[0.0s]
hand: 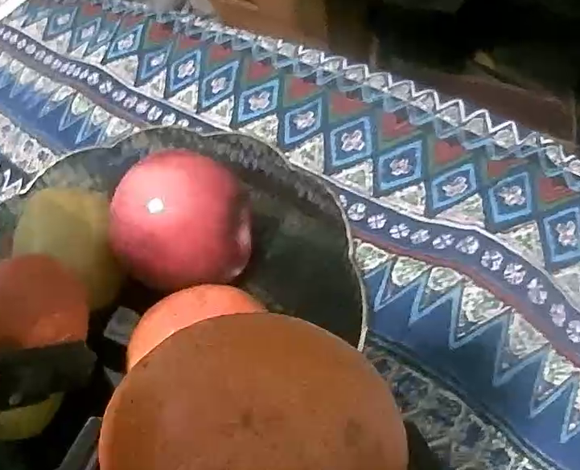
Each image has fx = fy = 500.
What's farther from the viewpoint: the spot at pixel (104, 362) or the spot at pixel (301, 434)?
the spot at pixel (104, 362)

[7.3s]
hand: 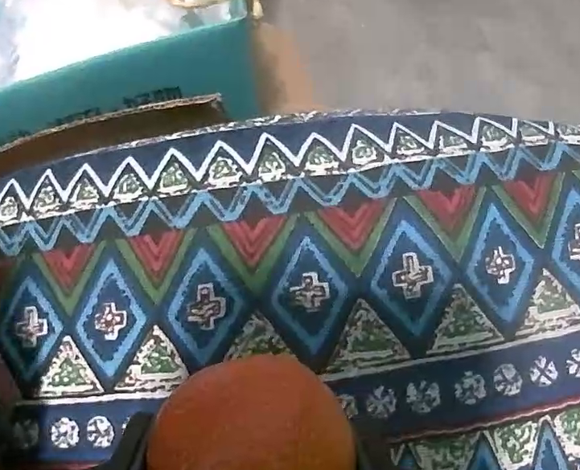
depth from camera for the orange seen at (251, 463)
about 8.3 centimeters

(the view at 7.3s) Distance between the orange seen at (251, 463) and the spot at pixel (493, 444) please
about 9.9 centimeters

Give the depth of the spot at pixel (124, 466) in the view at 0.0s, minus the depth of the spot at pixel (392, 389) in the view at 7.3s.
-7.6 centimeters

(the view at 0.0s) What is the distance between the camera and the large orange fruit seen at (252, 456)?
about 7.9 centimeters

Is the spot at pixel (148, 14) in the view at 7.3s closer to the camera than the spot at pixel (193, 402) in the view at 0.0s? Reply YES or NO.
NO

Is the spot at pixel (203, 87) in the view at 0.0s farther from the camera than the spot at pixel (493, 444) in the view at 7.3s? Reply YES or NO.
YES

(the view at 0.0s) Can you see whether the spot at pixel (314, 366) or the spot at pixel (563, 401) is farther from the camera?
the spot at pixel (563, 401)

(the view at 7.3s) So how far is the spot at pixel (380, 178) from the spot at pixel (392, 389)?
about 7.5 centimeters

